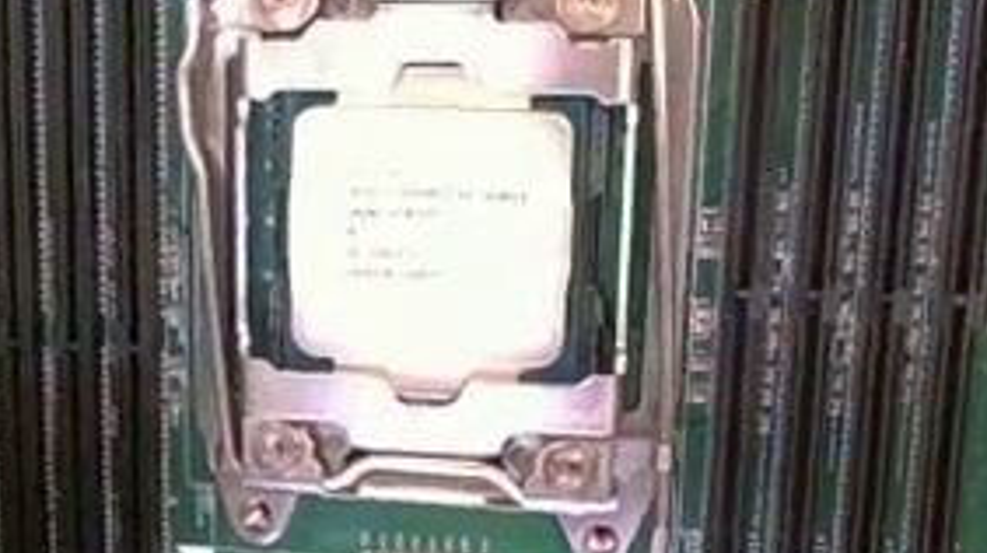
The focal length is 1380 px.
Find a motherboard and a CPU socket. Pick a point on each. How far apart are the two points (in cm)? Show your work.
Motherboard: at (708, 173), depth ≈ 20.3 cm
CPU socket: at (439, 141), depth ≈ 20.4 cm
Difference across the image ≈ 4.0 cm
Depth difference = 20.4 - 20.3 = 0.1 cm
Straight-line distance = √(difference across the image² + depth difference²) = √(4.0² + 0.1²) = 4.0 cm
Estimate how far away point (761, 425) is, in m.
0.21
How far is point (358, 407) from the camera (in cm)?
21.5
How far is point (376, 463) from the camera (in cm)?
21.8
